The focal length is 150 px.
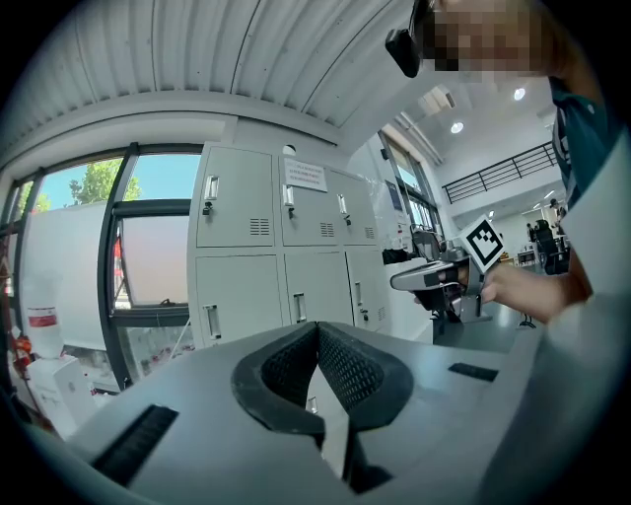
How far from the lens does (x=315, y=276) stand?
1.949 ft

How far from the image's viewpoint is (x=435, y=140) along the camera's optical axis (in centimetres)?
375.4

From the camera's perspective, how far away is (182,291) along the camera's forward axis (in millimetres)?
1016

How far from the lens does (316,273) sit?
0.599 m

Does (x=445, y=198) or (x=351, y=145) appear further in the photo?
(x=445, y=198)

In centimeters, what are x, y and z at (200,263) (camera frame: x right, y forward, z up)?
(-36.1, 39.9, -4.1)

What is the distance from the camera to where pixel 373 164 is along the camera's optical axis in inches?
77.71

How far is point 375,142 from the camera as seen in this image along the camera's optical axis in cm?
219.3

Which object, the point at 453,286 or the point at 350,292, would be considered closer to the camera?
the point at 453,286

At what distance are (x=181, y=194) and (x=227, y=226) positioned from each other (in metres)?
1.116

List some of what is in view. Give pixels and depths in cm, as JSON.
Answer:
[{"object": "lockers", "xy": [287, 252], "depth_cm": 55.5}]

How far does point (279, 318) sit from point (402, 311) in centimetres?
75.2

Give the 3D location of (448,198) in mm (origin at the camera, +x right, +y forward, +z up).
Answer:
(5168, 4519, 2040)

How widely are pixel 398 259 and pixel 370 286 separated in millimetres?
285

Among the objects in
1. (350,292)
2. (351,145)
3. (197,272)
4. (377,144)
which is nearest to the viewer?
(197,272)

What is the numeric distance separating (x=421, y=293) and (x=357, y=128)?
188.6 centimetres

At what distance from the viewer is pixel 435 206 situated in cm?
421.3

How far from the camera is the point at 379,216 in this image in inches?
39.51
